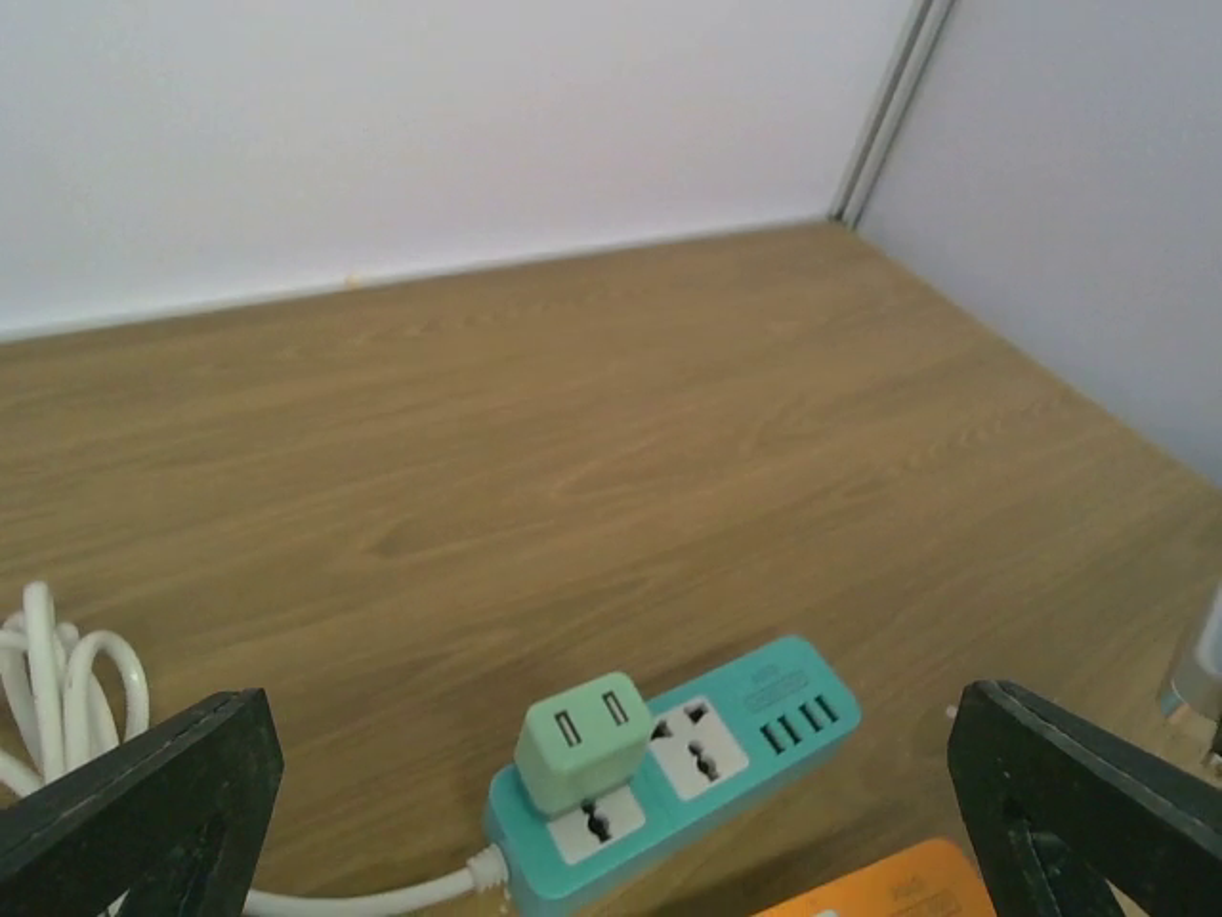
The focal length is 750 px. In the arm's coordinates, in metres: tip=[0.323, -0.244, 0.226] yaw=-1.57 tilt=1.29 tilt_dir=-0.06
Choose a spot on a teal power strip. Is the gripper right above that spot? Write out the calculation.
Teal power strip: pixel (688, 765)
Going straight down, the gripper lands: below the picture
Error right in the picture ≈ 0.067 m
Error up in the picture ≈ 0.089 m
Picture right, in the arm's axes = (cos(yaw), sin(yaw)) = (cos(-1.57), sin(-1.57)) = (0.001, -1.000)
Picture up, in the arm's axes = (-sin(yaw), cos(yaw)) = (1.000, 0.001)
Move = error right * picture right + error up * picture up = 0.067 * (0.001, -1.000) + 0.089 * (1.000, 0.001) = (0.089, -0.067) m
New position = tip + move = (0.323, -0.244) + (0.089, -0.067) = (0.412, -0.311) m
Distance to move = sqrt(0.089^2 + (-0.067)^2) = 0.111 m
Lined up (within 0.02 m)? 0.111 >= 0.02, so no
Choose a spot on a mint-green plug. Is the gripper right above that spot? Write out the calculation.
Mint-green plug: pixel (583, 742)
Going straight down, the gripper lands: below the picture
Error right in the picture ≈ 0.019 m
Error up in the picture ≈ 0.072 m
Picture right, in the arm's axes = (cos(yaw), sin(yaw)) = (cos(-1.57), sin(-1.57)) = (0.001, -1.000)
Picture up, in the arm's axes = (-sin(yaw), cos(yaw)) = (1.000, 0.001)
Move = error right * picture right + error up * picture up = 0.019 * (0.001, -1.000) + 0.072 * (1.000, 0.001) = (0.072, -0.019) m
New position = tip + move = (0.323, -0.244) + (0.072, -0.019) = (0.395, -0.263) m
Distance to move = sqrt(0.072^2 + (-0.019)^2) = 0.074 m
Lined up (within 0.02 m)? 0.074 >= 0.02, so no
